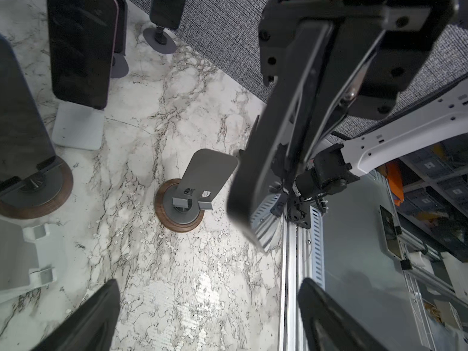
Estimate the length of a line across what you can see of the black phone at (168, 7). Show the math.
Real span: about 6.7 cm
Edges: (152, 3), (183, 11)
Span in pixels = sqrt((183 - 152)^2 + (11 - 3)^2) = 32 px
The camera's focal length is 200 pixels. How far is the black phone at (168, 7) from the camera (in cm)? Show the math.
Depth = focal length * real span / span in pixels = 200 * 6.7 / 32 = 41.9 cm
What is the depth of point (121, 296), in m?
0.27
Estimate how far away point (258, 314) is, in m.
0.36
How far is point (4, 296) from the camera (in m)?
0.22
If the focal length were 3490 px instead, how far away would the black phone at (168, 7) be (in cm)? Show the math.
Depth = focal length * real span / span in pixels = 3490 * 6.7 / 32 = 730.7 cm
